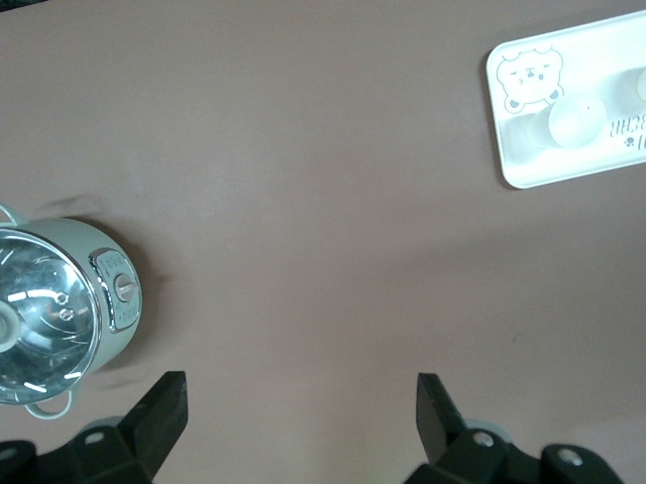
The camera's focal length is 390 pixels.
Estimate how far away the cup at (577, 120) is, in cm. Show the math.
Actual size: about 7.8 cm
Edge pixels: (574, 93), (580, 146)
Apparent size = sqrt((580 - 574)^2 + (146 - 93)^2) = 53 px
Distance = focal length * actual size / apparent size = 390 * 7.8 / 53 = 57.4 cm
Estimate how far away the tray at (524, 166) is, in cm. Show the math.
Actual size: about 22.5 cm
Edge pixels: (560, 30), (591, 174)
Apparent size = sqrt((591 - 560)^2 + (174 - 30)^2) = 147 px
Distance = focal length * actual size / apparent size = 390 * 22.5 / 147 = 59.7 cm
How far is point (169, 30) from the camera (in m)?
0.589
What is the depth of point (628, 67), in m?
0.597
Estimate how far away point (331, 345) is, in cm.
65.7
